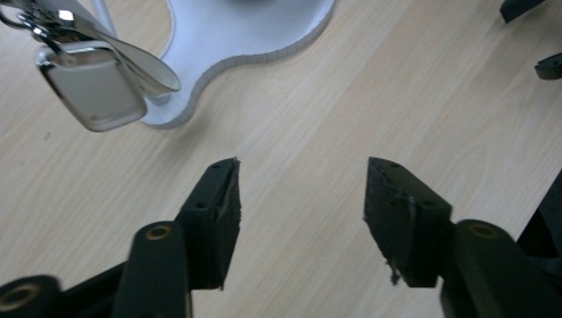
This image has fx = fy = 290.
Is the surface at x=533, y=74 more in the foreground than the point located at x=93, y=85? (Y/N) -> N.
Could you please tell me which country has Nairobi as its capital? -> Kenya
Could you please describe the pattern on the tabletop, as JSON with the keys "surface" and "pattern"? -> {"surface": "tabletop", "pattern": "wood grain"}
The surface at x=80, y=157 closer than 0.2 metres to the lens? (Y/N) -> N.
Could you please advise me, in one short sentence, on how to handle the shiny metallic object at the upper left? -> Grip it gently and steadily, as its smooth surface could slip or scratch.
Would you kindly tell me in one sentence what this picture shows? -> Two black gripper fingers reach over a light wooden surface, with a shiny metallic object and part of a white, curvy-edged item at the upper left.
If you measured straight from the surface at x=334, y=270 to the surface at x=290, y=74 with a ruler, what would you get? -> About 0.179 metres.
Let me check the distance from the surface at x=416, y=131 to the point located at x=93, y=85. -> About 0.247 metres.
